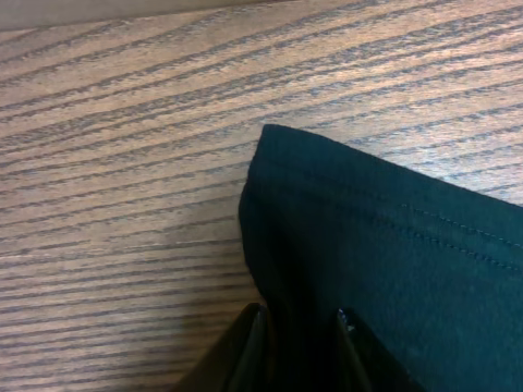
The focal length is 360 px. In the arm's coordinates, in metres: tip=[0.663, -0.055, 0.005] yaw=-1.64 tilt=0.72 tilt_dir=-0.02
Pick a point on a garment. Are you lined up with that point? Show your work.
Garment: pixel (496, 293)
Where the gripper would land, going straight down: (300, 321)
Error right in the image ~ 0.056 m
Error up in the image ~ 0.008 m
Image right, in the arm's axes = (cos(yaw), sin(yaw)) = (cos(-1.64), sin(-1.64)) = (-0.069, -0.998)
Image up, in the arm's axes = (-sin(yaw), cos(yaw)) = (0.998, -0.069)
Move = error right * image right + error up * image up = 0.056 * (-0.069, -0.998) + 0.008 * (0.998, -0.069) = (0.004, -0.056) m
New position = tip + move = (0.663, -0.055) + (0.004, -0.056) = (0.667, -0.111) m
Distance to move = sqrt(0.004**2 + (-0.056)**2) = 0.056 m
Lined up (within 0.02 m)? 0.056 >= 0.02, so no
